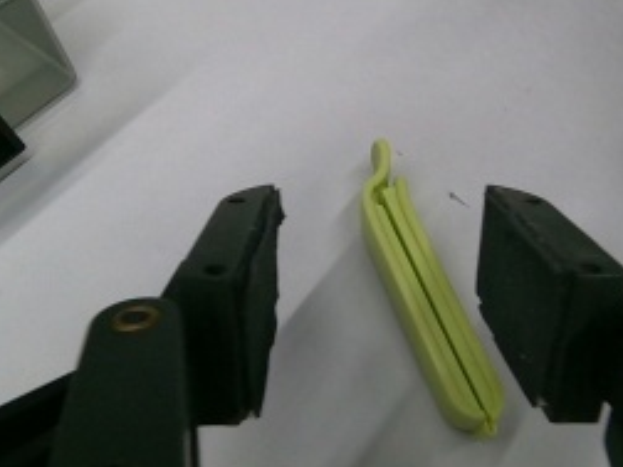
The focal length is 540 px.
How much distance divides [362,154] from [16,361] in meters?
0.091

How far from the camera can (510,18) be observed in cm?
16.0

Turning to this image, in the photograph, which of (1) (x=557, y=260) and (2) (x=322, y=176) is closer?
(1) (x=557, y=260)

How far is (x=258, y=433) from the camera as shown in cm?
10.7

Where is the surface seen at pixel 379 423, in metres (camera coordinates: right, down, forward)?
(0.014, 0.038, 0.107)

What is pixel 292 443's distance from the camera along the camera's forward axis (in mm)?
106

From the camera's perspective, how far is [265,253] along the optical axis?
90 millimetres

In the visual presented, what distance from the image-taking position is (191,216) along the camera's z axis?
0.131 metres

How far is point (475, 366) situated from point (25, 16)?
0.126 m

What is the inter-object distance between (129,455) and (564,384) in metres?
0.057

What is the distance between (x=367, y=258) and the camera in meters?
0.124

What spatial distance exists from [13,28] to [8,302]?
62 mm

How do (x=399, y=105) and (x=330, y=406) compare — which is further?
(x=399, y=105)

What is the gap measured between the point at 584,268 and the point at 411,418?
0.052 m

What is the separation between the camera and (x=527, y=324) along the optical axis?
0.263ft

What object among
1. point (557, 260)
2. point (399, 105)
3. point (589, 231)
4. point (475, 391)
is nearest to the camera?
point (557, 260)

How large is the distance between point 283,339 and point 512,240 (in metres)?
0.054

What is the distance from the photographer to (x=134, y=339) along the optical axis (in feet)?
0.214

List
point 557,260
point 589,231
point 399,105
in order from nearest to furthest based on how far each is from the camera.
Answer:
point 557,260
point 589,231
point 399,105

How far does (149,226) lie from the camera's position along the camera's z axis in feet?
0.427

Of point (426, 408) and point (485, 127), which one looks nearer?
point (426, 408)

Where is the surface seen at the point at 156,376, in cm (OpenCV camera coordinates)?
(-1.7, 1.6, 5.9)

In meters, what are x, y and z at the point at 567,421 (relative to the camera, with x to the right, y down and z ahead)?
(0.037, 0.027, 0.075)
